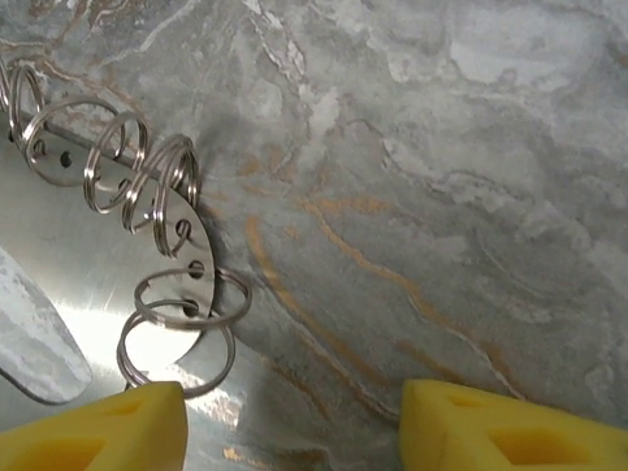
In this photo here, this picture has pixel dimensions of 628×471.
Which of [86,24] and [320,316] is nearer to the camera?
[320,316]

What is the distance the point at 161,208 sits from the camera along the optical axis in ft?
0.373

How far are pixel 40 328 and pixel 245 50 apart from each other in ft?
0.284

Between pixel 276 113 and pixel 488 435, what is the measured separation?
7.0 cm

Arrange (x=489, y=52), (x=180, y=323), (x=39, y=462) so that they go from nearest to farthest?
(x=39, y=462), (x=489, y=52), (x=180, y=323)

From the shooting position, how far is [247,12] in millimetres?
107

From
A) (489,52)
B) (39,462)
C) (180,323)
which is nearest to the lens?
(39,462)

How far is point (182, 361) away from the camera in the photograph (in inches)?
4.44

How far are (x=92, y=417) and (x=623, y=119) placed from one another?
0.318 feet

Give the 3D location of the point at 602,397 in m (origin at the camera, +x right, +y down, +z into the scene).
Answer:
(0.047, 0.026, 0.086)

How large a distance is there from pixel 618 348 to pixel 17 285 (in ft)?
0.443

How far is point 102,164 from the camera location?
0.121 m

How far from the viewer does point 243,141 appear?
108mm

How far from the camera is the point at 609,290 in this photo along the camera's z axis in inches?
3.38

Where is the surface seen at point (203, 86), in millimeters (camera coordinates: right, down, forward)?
(-25, -33, 111)

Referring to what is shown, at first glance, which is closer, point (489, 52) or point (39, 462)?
point (39, 462)

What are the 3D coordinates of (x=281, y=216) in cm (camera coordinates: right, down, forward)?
(-0.7, -0.4, 10.5)

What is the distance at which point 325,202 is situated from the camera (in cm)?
10.2

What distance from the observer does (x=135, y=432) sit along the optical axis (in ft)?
0.236

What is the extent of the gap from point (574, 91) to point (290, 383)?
0.075m

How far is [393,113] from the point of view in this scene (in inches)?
3.83

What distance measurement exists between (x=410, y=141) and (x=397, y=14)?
2.5 cm

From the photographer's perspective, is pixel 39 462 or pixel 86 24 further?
pixel 86 24
